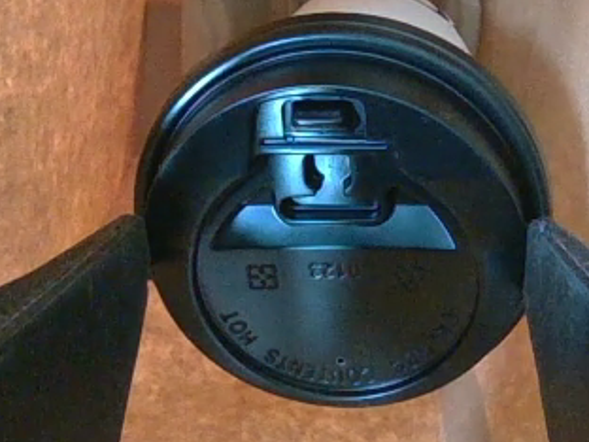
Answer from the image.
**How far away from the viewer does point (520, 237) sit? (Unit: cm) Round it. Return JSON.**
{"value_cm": 14}

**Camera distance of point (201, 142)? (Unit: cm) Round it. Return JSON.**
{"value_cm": 13}

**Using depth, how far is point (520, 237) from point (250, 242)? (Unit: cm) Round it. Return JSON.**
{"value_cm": 5}

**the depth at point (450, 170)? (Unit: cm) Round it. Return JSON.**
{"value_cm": 13}

